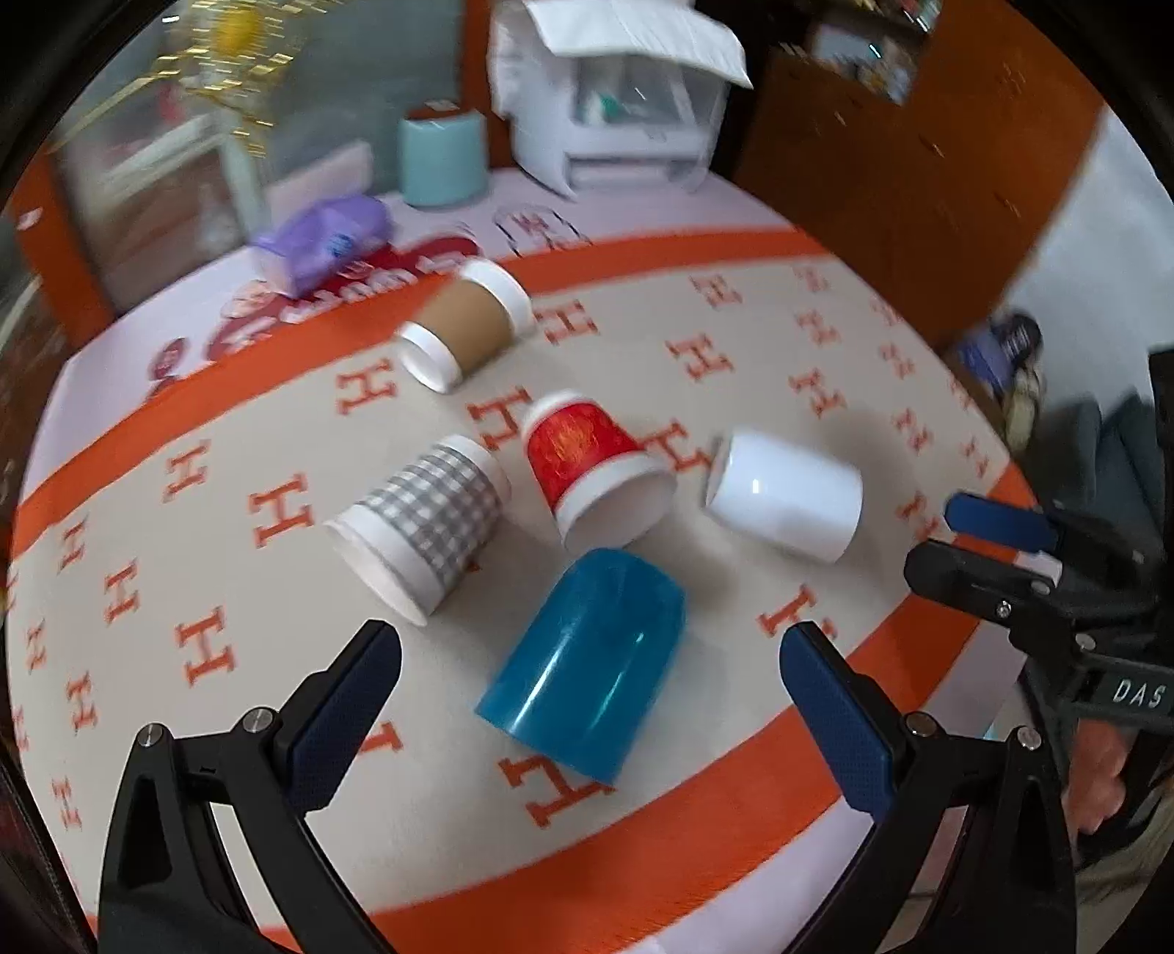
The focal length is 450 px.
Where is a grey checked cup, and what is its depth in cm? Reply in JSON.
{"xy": [426, 529], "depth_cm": 19.8}
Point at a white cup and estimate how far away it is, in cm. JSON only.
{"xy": [786, 496], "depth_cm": 24.5}
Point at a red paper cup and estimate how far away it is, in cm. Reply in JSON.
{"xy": [595, 470], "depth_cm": 21.9}
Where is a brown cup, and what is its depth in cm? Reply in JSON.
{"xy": [470, 323], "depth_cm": 28.1}
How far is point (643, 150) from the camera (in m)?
0.44
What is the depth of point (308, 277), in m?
0.34
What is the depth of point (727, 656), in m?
0.24
